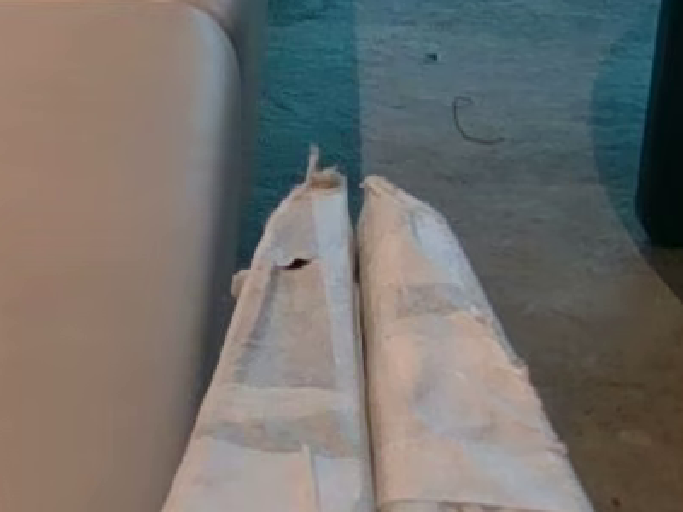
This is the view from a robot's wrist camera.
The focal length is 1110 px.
Seen from the camera, the spot at (658, 87) lies at a depth of 104 centimeters.
The distance from the camera to the spot at (654, 0) is 154 centimeters.
Between the spot at (615, 215) and the spot at (134, 183), the one closer to the camera is the spot at (134, 183).
The spot at (176, 321) has a depth from the camera of 45 centimeters.
Between the spot at (46, 470) and the spot at (96, 272), the one that comes first in depth is the spot at (46, 470).
From the spot at (176, 321) to the spot at (46, 470) it is 10 centimeters.
